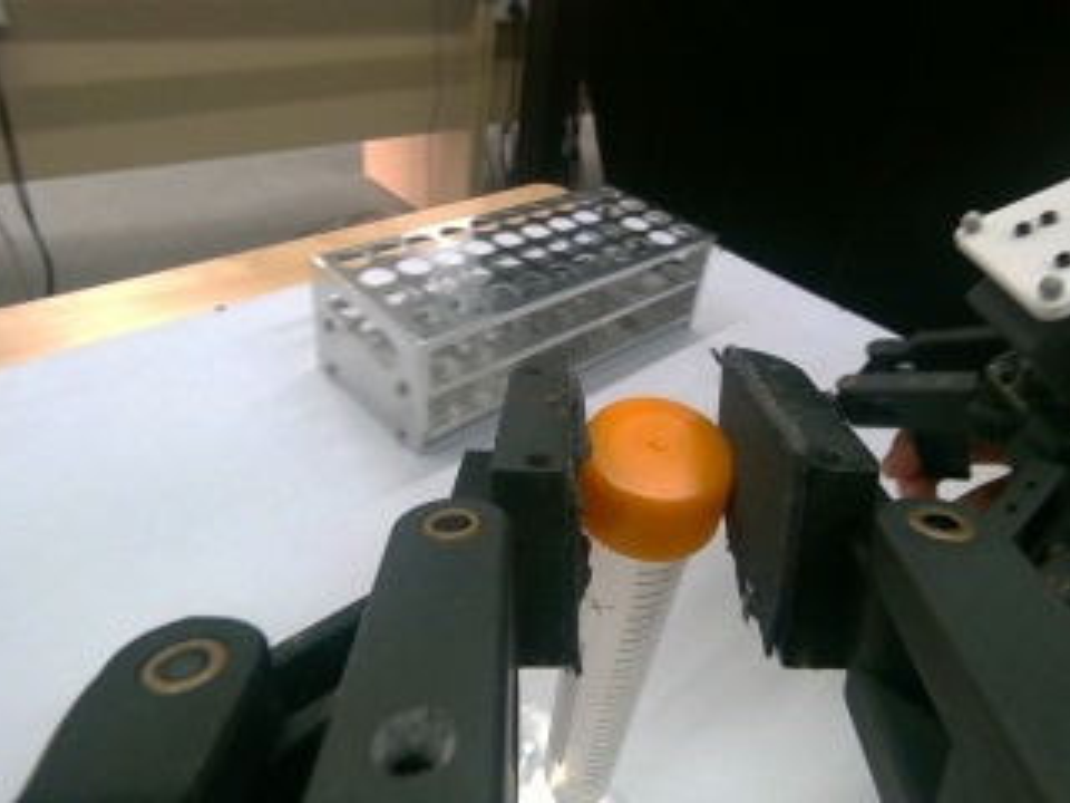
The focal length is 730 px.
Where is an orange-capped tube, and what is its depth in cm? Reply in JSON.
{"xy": [657, 476], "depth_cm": 9.2}
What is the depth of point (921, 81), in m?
1.03
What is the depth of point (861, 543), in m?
0.08
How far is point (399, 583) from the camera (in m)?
0.06
